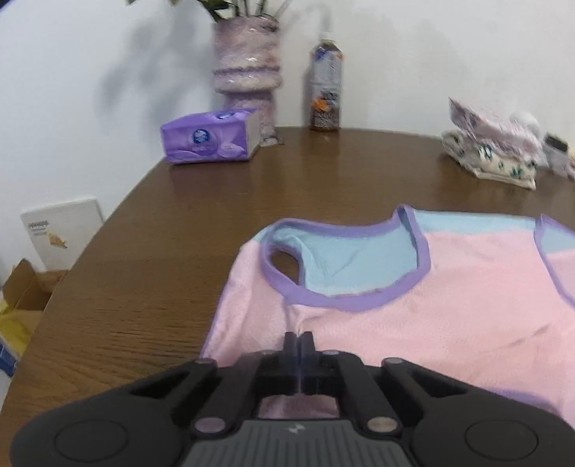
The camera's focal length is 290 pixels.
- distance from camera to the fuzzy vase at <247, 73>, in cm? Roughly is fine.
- about 46 cm
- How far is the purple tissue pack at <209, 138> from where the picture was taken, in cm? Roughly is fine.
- about 40 cm
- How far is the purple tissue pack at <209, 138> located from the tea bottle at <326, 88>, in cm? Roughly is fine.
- about 26 cm
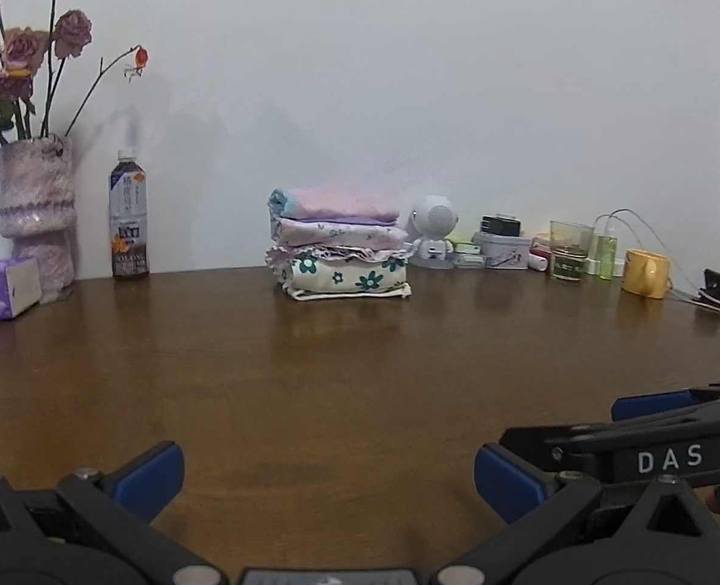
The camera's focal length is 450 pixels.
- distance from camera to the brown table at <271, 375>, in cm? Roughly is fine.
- about 34 cm
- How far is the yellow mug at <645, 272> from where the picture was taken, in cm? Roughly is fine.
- about 69 cm
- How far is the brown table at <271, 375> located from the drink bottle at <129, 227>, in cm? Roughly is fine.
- about 43 cm
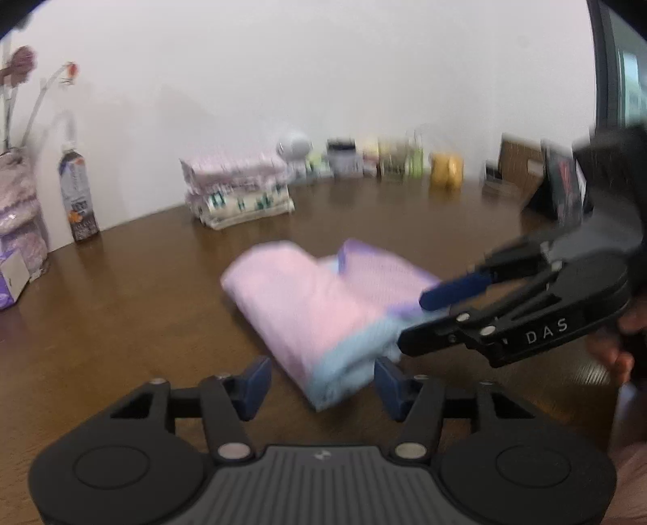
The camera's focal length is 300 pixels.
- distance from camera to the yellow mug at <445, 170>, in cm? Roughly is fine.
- about 71 cm
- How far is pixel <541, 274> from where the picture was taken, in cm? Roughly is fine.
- about 14 cm
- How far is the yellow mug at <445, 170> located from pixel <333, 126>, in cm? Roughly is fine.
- about 34 cm
